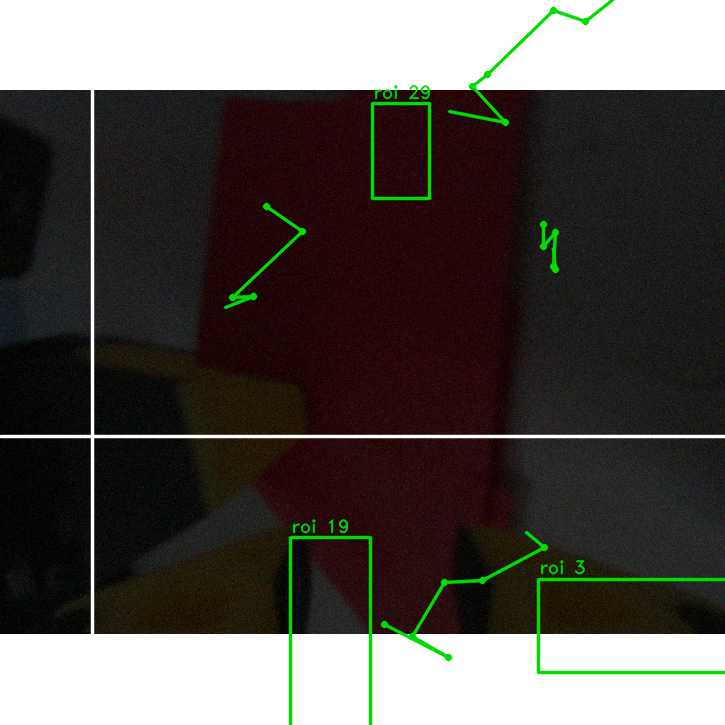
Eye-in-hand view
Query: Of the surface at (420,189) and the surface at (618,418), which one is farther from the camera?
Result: The surface at (420,189).
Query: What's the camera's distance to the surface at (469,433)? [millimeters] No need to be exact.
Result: Approx. 137 millimetres.
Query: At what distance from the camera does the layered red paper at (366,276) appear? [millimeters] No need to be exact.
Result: Approx. 147 millimetres.
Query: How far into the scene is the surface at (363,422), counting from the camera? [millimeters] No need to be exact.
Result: Approx. 153 millimetres.
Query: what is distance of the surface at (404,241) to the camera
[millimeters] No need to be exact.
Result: Approx. 140 millimetres.
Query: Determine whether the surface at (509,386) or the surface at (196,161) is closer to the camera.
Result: The surface at (509,386).
